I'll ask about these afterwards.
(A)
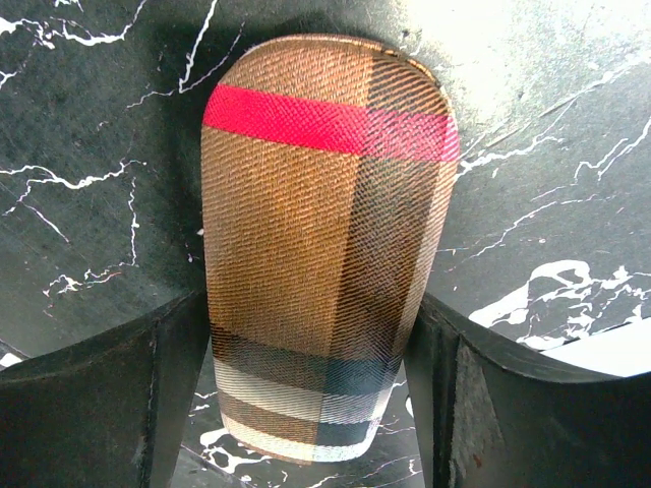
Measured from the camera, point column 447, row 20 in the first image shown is 9.9 cm away.
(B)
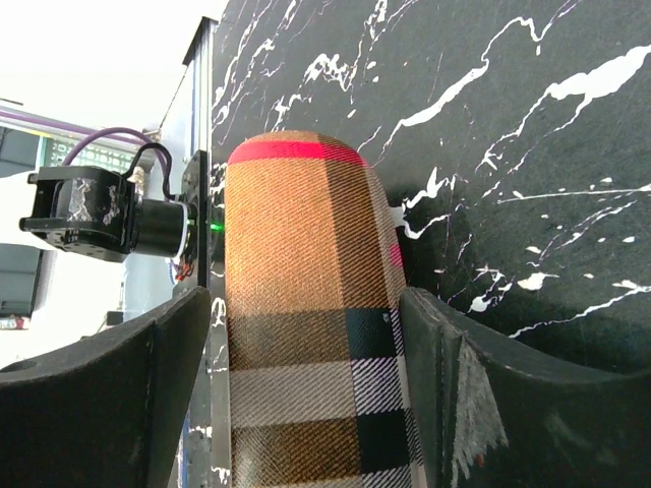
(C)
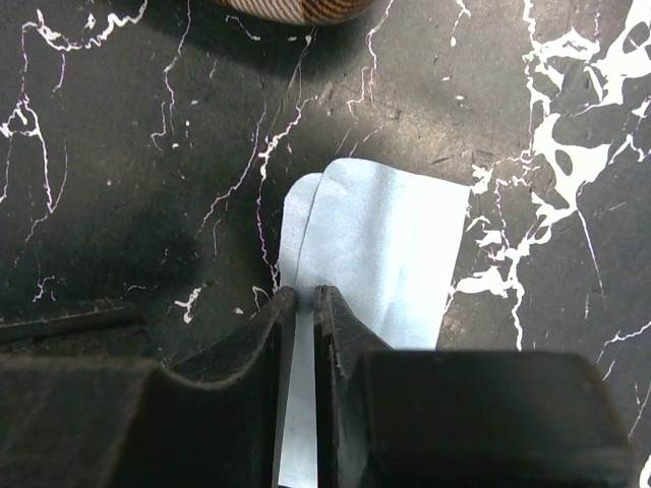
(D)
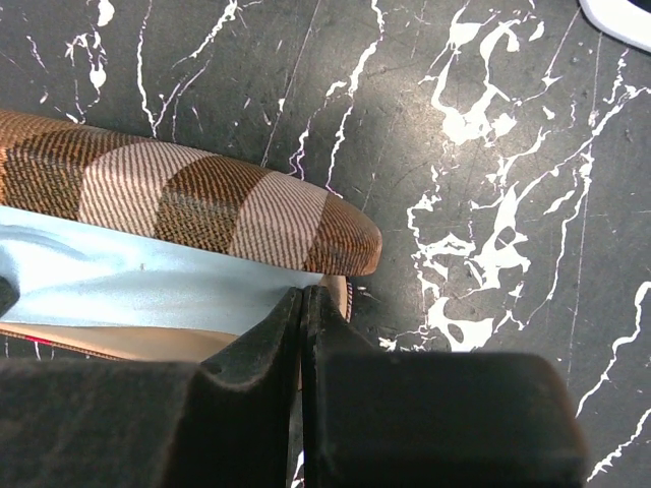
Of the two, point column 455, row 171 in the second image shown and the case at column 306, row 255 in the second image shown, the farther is point column 455, row 171 in the second image shown.
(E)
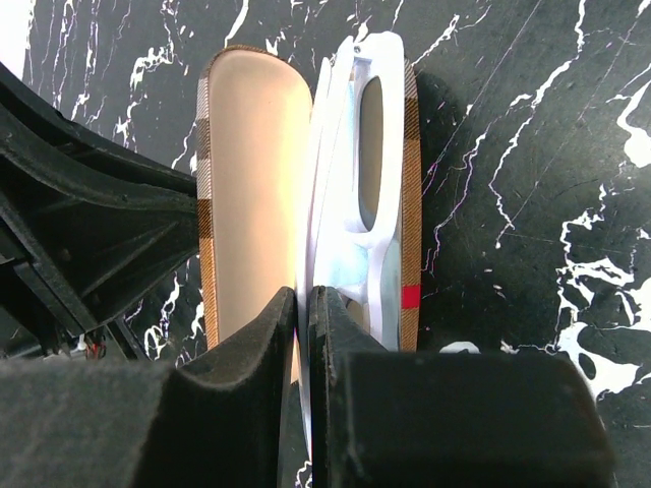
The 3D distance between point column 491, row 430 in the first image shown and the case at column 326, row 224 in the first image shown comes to 5.3 cm.
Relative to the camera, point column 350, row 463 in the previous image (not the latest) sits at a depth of 2.9 cm.
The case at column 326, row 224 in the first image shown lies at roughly 9.4 cm from the camera.
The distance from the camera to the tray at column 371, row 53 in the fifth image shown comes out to 11.9 cm.
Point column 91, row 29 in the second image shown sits 54.1 cm from the camera.
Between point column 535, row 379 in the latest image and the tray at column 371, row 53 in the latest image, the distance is 11.0 cm.
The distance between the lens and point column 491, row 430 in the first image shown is 6.9 cm.
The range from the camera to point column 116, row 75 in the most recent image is 34.4 cm.
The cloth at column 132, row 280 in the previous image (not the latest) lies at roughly 15.0 cm from the camera.
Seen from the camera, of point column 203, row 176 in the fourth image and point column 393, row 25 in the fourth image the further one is point column 393, row 25 in the fourth image.
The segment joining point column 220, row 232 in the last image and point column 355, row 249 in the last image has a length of 5.8 cm.
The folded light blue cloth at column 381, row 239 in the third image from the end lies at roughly 14.6 cm from the camera.
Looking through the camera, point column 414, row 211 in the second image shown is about 18.6 cm away.
